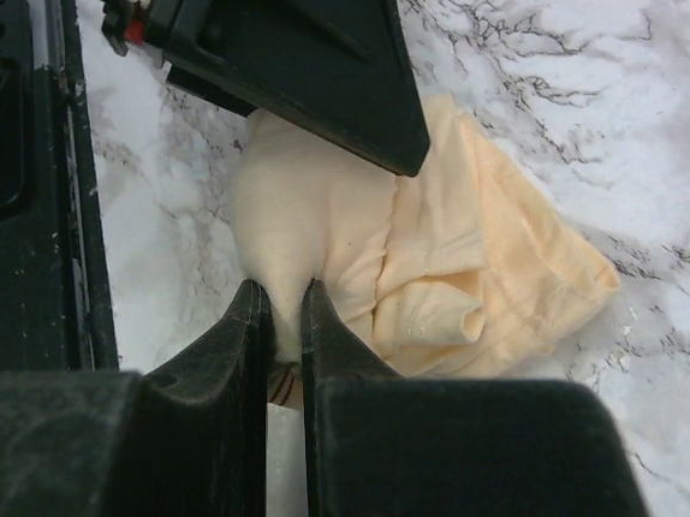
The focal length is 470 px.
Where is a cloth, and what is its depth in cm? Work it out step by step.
Position in the image: (453, 269)
Opposite edges: (239, 255), (568, 227)
Size in pixels = √((568 - 239)² + (255 - 227)²) = 330 px
Physical size ≈ 10.5 cm
Depth = focal length × physical size / size in pixels = 470 × 10.5 / 330 = 15.0 cm
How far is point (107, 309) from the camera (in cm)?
20.1
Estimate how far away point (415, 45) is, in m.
0.22
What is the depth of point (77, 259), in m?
0.22
